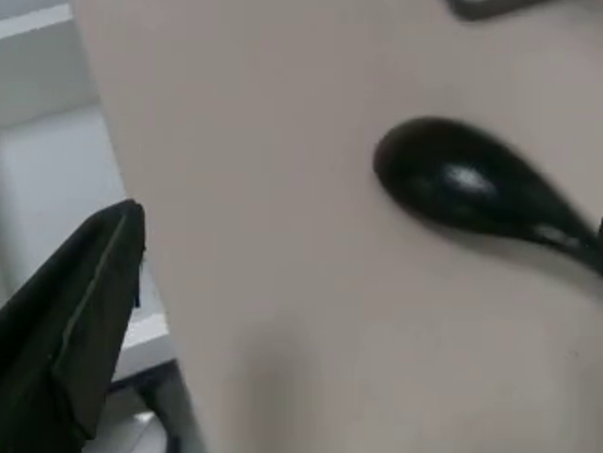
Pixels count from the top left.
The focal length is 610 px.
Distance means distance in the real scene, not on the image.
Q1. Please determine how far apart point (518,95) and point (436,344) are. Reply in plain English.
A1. It comes to 0.115 m.

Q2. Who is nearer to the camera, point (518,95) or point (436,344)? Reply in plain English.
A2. Point (436,344) is closer.

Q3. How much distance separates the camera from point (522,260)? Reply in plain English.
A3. The camera is 0.231 m from point (522,260).

